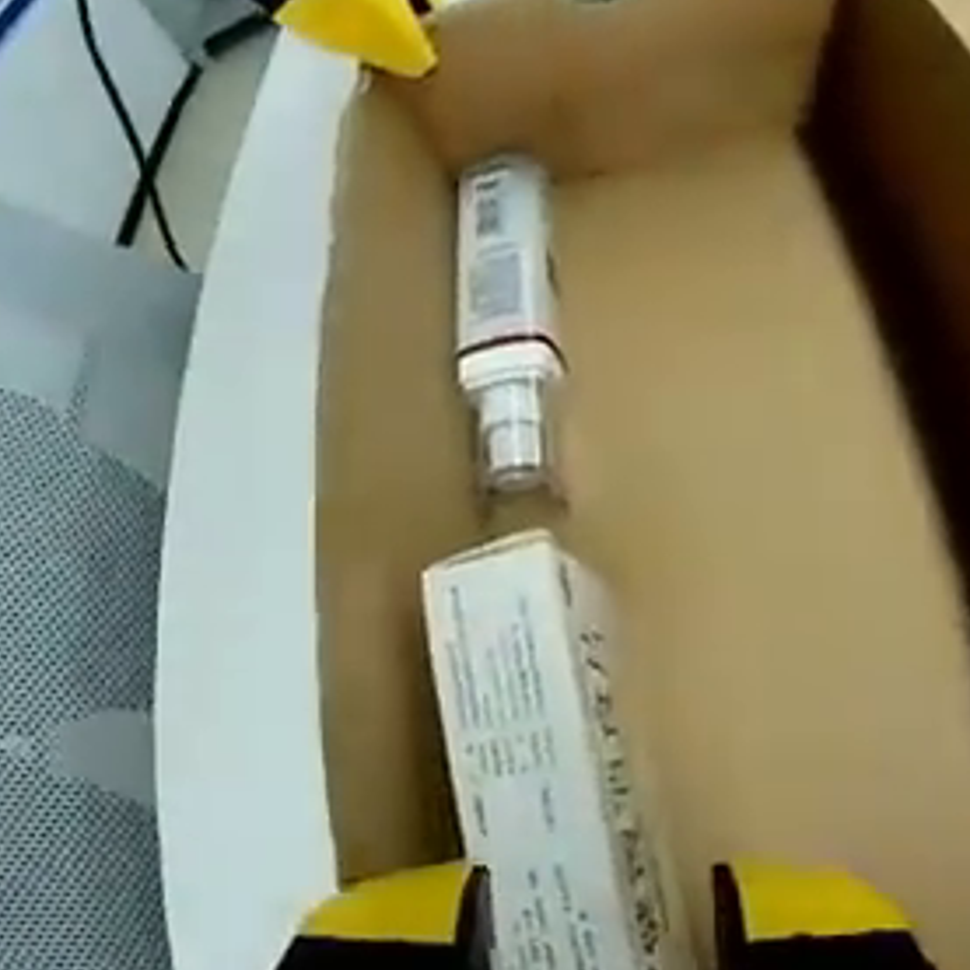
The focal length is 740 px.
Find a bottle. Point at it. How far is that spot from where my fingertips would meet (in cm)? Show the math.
Where the fingertips would meet: pixel (657, 844), depth ≈ 12.8 cm
Bottle: pixel (506, 292), depth ≈ 20.3 cm
Forward = object depth - fingertip depth = 20.3 - 12.8 = 7.5 cm
Right of the fingertips ≈ -3.7 cm
Down from the fingertips ≈ -12.8 cm
Total distance = √(forward² + right² + down²) = √(7.5² + (-3.7)² + (-12.8)²) = 15.3 cm
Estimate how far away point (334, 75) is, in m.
0.320
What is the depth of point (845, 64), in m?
0.190
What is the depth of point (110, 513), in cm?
27.2
